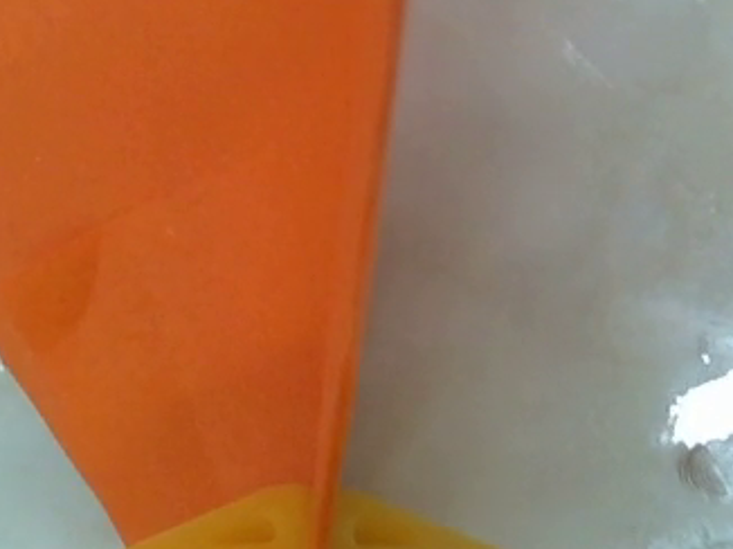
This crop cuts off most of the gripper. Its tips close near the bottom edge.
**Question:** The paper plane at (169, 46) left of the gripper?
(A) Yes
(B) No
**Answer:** (A)

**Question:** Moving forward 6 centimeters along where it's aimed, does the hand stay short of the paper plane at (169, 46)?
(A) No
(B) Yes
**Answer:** (A)

